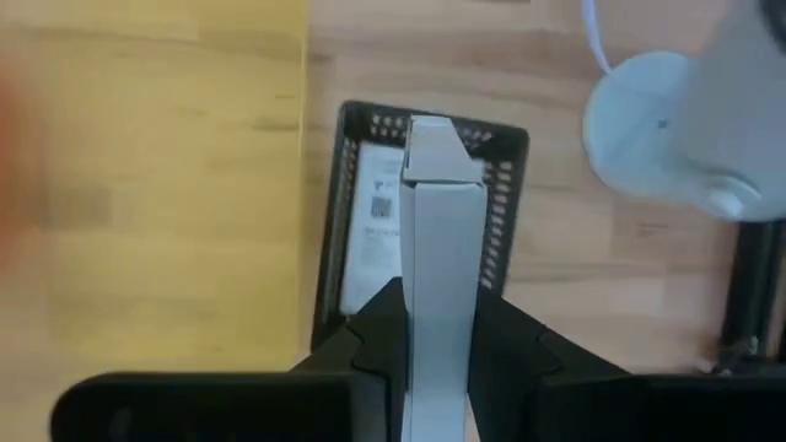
Query: What is the separation between the fingertips and the flat white box at 436,233? Measure in inches.
Result: 1.5 in
